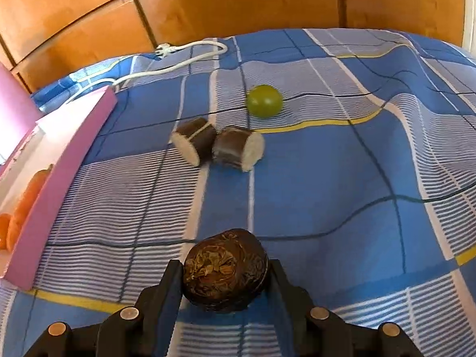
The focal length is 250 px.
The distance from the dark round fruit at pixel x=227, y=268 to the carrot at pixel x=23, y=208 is 22cm.
